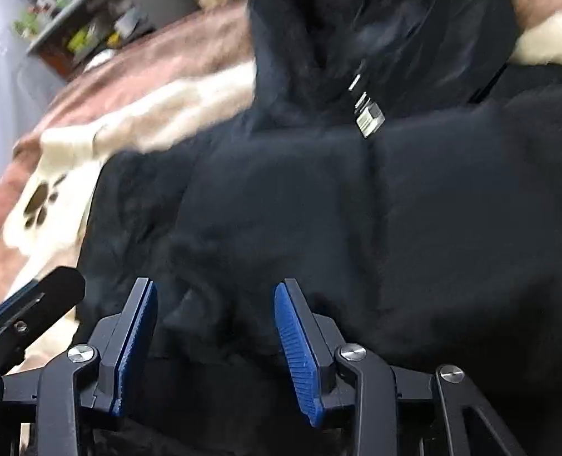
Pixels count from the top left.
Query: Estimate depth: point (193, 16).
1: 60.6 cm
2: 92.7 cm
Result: 1
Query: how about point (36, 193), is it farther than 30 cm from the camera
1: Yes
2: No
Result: 1
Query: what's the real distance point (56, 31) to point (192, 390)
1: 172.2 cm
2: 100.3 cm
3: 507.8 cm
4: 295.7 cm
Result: 1
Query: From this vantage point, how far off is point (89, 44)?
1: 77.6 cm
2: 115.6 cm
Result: 2
